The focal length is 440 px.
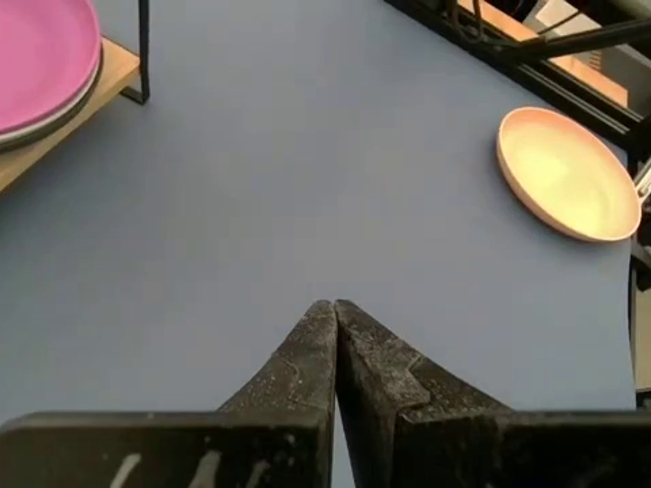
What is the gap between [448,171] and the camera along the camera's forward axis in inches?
19.25

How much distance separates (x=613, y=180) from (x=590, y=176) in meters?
0.028

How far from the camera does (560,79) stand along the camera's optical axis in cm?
66.0

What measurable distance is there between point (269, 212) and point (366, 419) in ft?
1.033

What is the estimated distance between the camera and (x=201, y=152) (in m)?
0.388

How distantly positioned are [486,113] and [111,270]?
48.4 centimetres

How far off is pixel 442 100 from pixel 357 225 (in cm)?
24.7

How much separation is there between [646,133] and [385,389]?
743 millimetres

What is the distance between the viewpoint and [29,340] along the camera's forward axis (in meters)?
0.266

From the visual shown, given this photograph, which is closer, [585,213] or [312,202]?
[312,202]

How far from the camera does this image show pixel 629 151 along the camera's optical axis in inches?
25.83

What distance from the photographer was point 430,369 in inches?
2.76

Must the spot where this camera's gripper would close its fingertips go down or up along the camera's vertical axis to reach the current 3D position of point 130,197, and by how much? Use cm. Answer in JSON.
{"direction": "up", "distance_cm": 5.8}

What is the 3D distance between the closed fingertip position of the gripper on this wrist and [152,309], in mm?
233

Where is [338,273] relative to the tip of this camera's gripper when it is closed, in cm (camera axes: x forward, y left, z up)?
(26.4, -0.7, -0.5)

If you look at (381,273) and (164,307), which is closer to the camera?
(164,307)

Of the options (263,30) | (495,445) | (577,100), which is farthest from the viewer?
(577,100)

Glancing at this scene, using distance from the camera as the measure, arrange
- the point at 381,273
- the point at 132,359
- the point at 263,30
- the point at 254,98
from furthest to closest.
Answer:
1. the point at 263,30
2. the point at 254,98
3. the point at 381,273
4. the point at 132,359

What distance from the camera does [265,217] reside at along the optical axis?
0.377 metres

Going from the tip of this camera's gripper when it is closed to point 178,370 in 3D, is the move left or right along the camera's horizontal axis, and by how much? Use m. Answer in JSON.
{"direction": "left", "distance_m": 0.103}

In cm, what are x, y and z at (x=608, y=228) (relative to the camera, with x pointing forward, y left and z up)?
(52.3, -32.4, 1.8)

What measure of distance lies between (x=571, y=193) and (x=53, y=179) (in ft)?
1.807

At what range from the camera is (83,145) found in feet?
1.152

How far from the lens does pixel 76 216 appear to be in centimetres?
31.9

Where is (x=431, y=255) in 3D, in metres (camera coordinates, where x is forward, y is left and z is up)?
(0.419, -0.099, -0.011)

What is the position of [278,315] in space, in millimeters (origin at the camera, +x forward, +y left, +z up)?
(335, 36, -55)

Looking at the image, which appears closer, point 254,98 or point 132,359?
point 132,359
